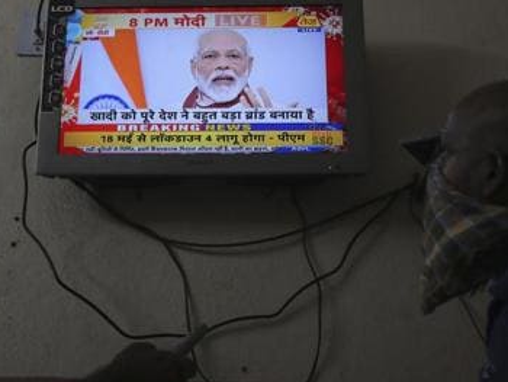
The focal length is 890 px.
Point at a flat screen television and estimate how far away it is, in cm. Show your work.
Pixel: (202, 83)
Edge pixels: (42, 86), (362, 77)
Span in the image = √((362 − 42)² + (86 − 77)²) = 320 px
True span ≈ 59.3 cm
Distance from the camera = focal length × true span / span in the image = 890 × 59.3 / 320 = 164.9 cm
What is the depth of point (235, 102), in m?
1.649
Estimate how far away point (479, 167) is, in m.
1.152
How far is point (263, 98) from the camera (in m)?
1.647
